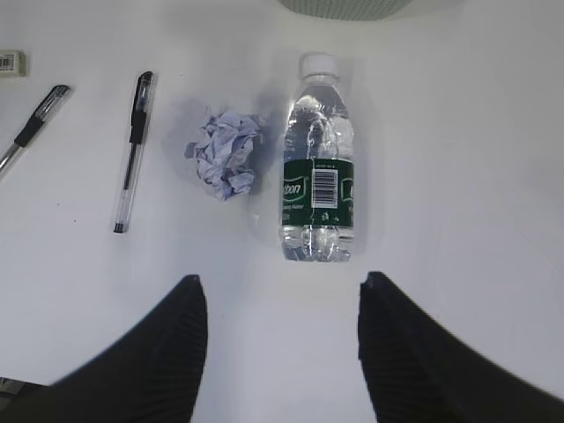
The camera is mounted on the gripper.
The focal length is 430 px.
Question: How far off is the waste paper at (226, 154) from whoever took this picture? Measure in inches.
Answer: 13.5 inches

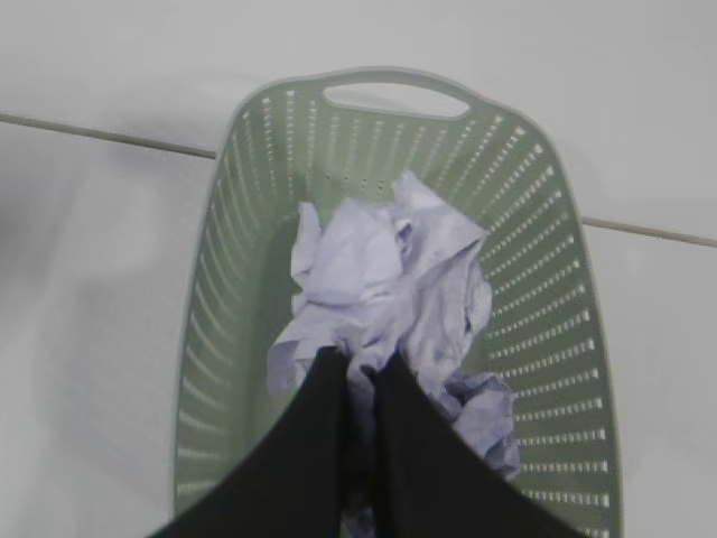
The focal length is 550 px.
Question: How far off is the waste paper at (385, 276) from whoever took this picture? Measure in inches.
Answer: 4.7 inches

